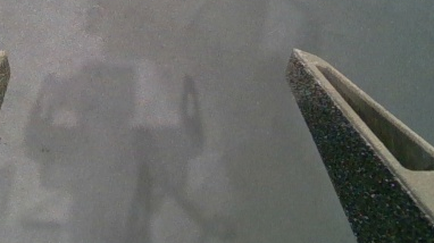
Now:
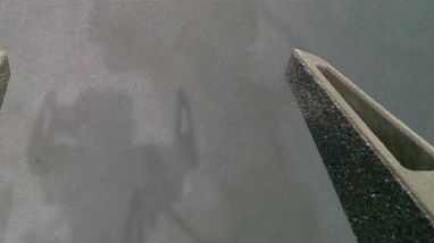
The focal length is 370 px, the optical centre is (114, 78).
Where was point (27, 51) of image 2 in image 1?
[31, 33]
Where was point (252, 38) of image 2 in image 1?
[274, 20]
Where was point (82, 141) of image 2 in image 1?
[89, 129]
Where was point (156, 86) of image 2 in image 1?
[169, 72]
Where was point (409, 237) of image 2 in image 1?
on the gripper
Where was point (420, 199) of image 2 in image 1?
on the gripper
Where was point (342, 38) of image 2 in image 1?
[370, 21]
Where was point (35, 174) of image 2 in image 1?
[40, 163]
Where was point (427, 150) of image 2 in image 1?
on the gripper
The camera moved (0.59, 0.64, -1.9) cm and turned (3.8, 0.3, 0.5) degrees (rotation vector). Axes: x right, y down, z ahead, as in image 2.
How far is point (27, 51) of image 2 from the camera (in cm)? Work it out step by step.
Same point in image 1: (31, 33)
Lens distortion: small
With the camera's turn undone = (31, 33) rotated by (-3.8, -0.3, -0.5) degrees = (29, 58)
Disparity in y = 58 − 51 = 7 px, too small to triangulate
Depth ≈ 28.7 cm
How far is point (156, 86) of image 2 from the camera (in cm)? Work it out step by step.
Same point in image 1: (169, 72)
Lens distortion: small
With the camera's turn undone = (169, 72) rotated by (-3.8, -0.3, -0.5) degrees = (167, 96)
Disparity in x = 167 − 156 = 11 px
Pixels from centre = 167 − 114 = 53 px
Depth = (focal length × move right − pixels from centre × move ahead) / disparity = (370 × 0.59 − 53 × (-1.9)) / 11 = (218.3 − (-100.7)) / 11 = 319 / 11 = 29.0 cm
